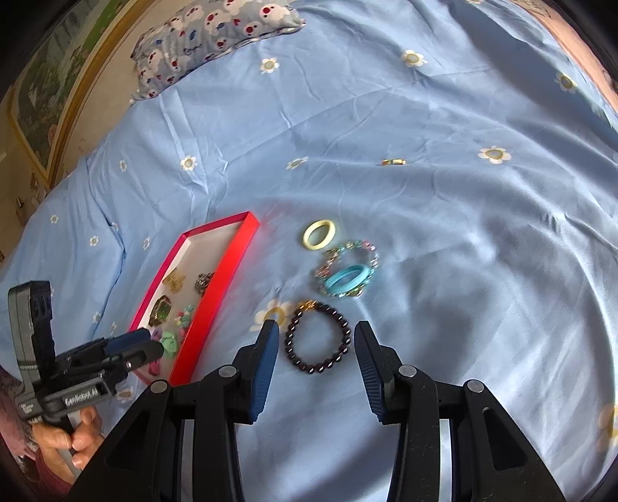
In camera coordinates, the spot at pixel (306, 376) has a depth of 17 centimetres.
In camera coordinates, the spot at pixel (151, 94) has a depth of 46 centimetres.
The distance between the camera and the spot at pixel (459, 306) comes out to 14 centimetres.
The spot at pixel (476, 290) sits 14 centimetres from the camera.
